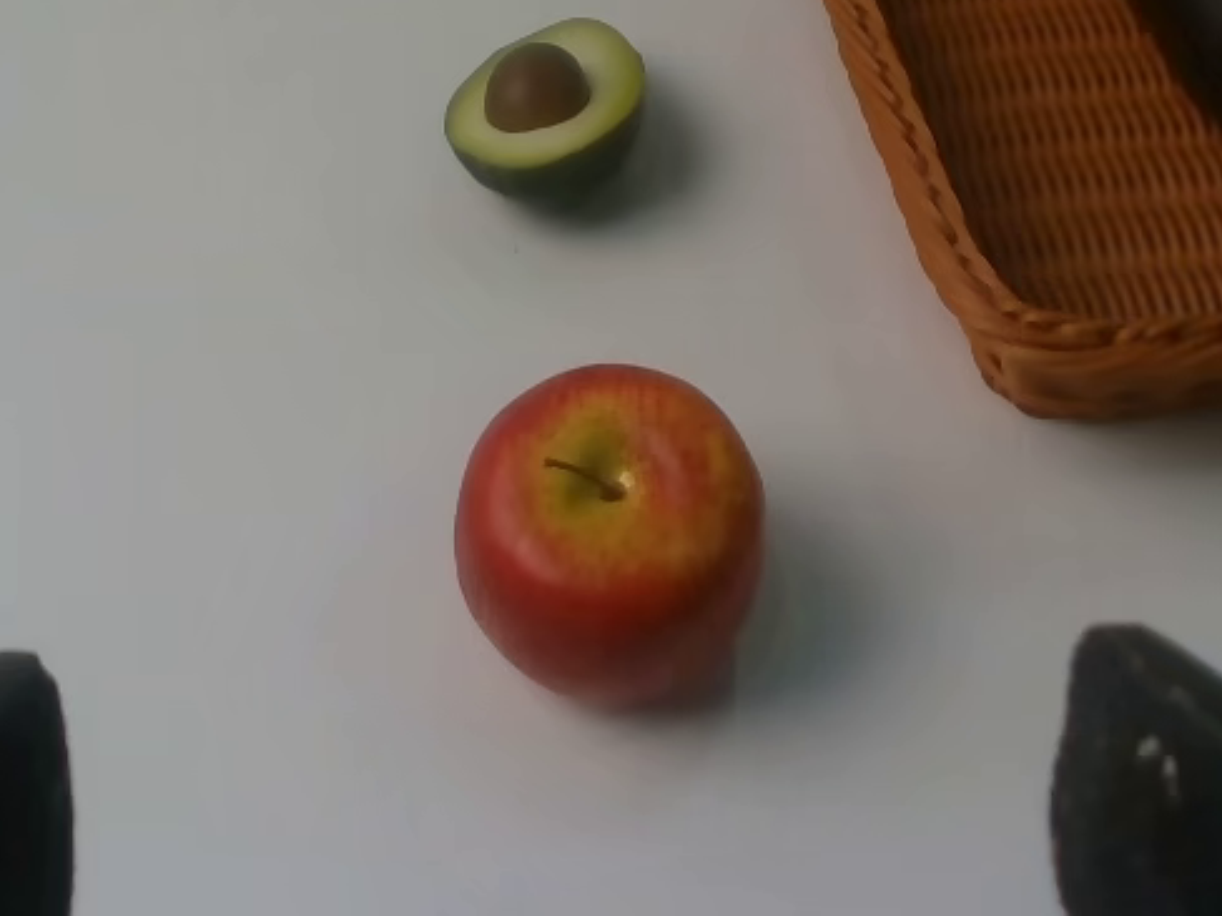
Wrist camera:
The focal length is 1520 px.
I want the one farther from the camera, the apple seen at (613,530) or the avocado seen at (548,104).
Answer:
avocado
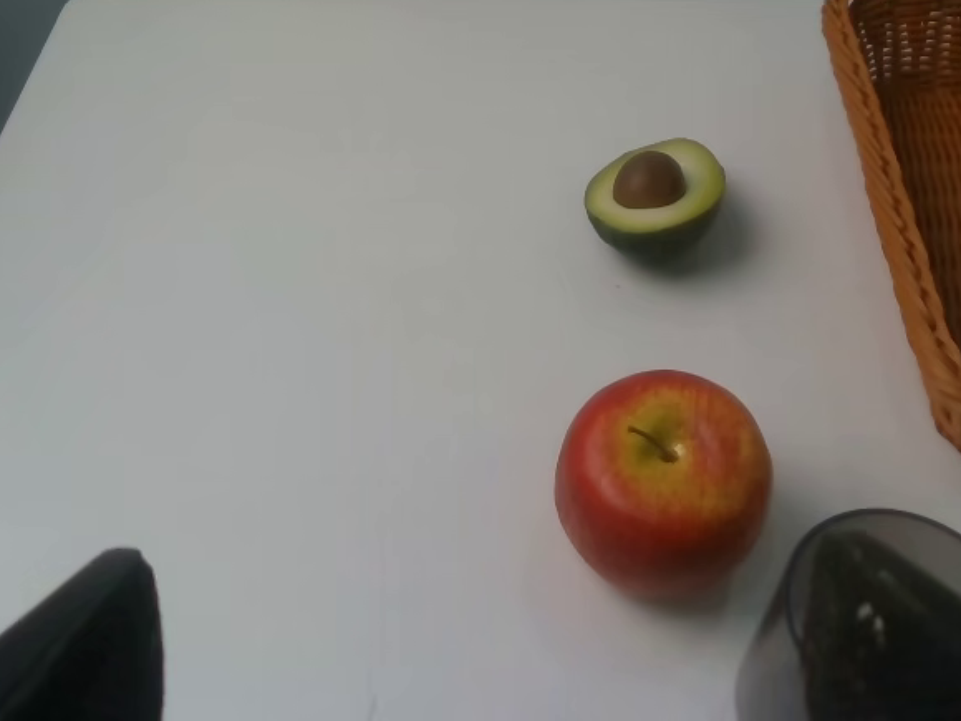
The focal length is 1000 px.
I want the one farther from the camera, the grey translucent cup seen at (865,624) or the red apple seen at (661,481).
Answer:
red apple
